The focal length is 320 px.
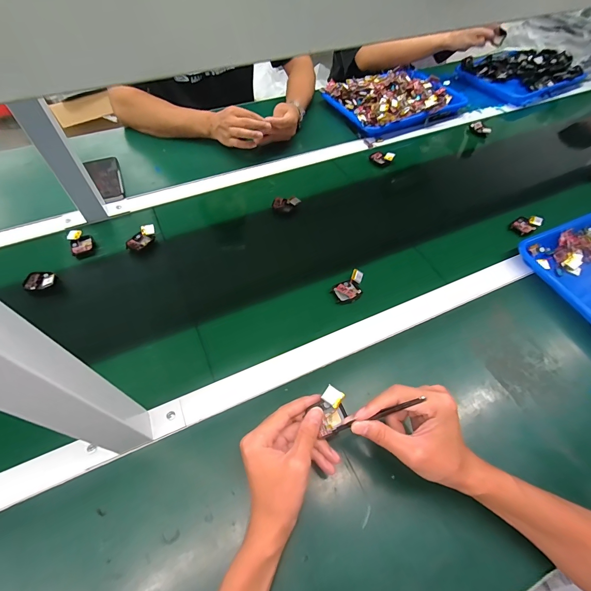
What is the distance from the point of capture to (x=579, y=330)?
500mm

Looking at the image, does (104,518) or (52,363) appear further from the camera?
(104,518)

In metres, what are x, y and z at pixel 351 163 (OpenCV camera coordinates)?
(0.126, -0.300, 0.726)

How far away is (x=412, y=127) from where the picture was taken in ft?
2.60

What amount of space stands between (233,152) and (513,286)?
645 mm

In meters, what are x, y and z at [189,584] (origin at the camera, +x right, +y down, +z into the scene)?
(-0.106, 0.290, 0.321)

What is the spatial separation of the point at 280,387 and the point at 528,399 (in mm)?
334

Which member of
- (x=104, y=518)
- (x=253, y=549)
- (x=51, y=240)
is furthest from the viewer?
(x=51, y=240)

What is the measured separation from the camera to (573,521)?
12.15 inches

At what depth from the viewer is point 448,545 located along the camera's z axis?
34.4 centimetres

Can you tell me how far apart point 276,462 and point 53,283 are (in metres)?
0.46

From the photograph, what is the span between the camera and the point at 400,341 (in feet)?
1.57

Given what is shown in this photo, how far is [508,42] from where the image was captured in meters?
1.03

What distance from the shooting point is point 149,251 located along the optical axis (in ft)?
1.87

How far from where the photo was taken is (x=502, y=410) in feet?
1.38

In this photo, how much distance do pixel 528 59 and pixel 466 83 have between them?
217mm

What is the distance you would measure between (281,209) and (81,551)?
0.56m

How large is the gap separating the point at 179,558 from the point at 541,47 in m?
1.55

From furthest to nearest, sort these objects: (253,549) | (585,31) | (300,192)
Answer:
(585,31) → (300,192) → (253,549)

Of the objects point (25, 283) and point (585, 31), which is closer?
point (25, 283)

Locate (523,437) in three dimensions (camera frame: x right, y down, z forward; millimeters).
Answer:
(290, 180, 407)

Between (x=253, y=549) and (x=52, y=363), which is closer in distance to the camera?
(x=52, y=363)

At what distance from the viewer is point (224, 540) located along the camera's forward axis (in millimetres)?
341
